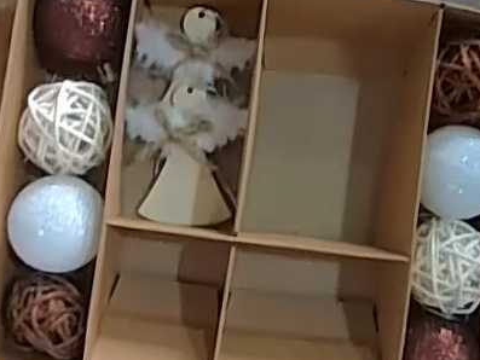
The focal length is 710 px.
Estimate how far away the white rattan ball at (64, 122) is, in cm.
29.1
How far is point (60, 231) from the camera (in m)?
0.275
